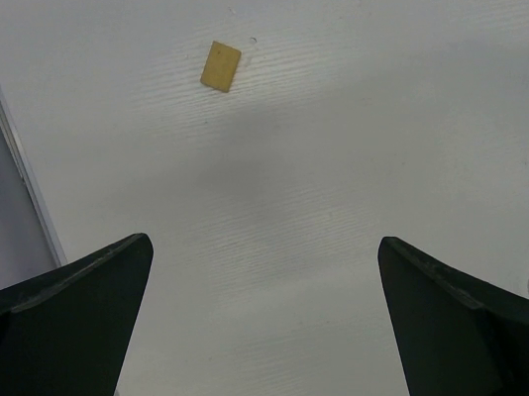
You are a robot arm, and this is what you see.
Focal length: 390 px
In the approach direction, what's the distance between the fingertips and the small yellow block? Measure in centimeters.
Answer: 18.0
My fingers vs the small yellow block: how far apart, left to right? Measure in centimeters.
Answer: left 3.8
